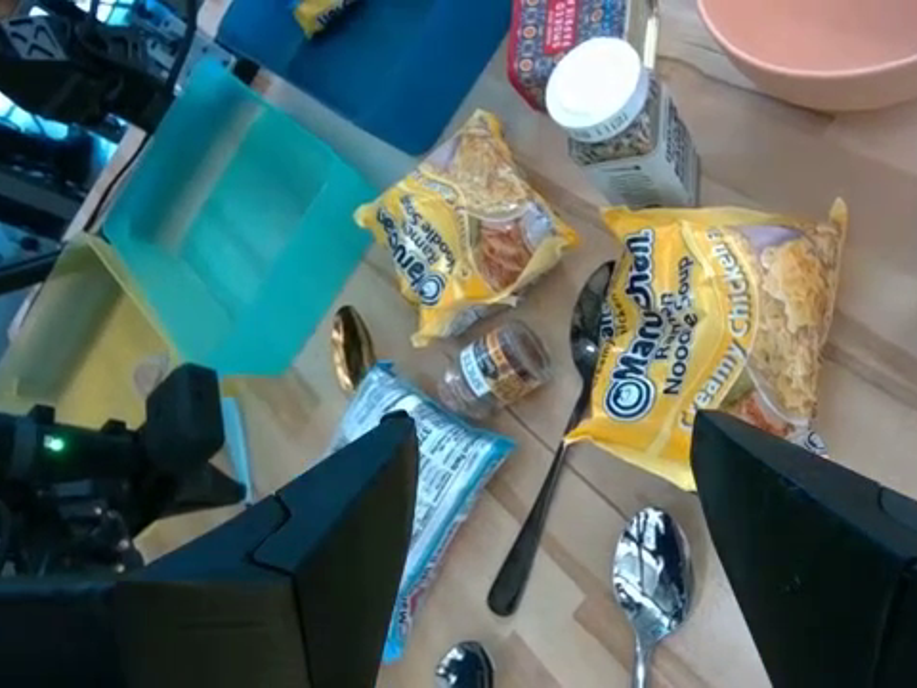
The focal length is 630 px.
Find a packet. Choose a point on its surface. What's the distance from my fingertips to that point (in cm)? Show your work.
Where the fingertips would meet: pixel (570, 447), depth ≈ 10.9 cm
Packet: pixel (725, 278), depth ≈ 26.9 cm
Ahead = object depth - fingertip depth = 26.9 - 10.9 = 16.0 cm
Right of the fingertips ≈ 8.2 cm
Down from the fingertips ≈ -4.6 cm
Distance = √(ahead² + right² + down²) = √(16.0² + 8.2² + (-4.6)²) = 18.6 cm
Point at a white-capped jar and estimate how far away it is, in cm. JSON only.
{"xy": [614, 111], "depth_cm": 26.1}
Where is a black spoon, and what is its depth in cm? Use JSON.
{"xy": [507, 589], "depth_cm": 34.5}
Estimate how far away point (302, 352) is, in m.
0.483
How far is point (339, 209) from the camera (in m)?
0.429
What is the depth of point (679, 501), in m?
0.312
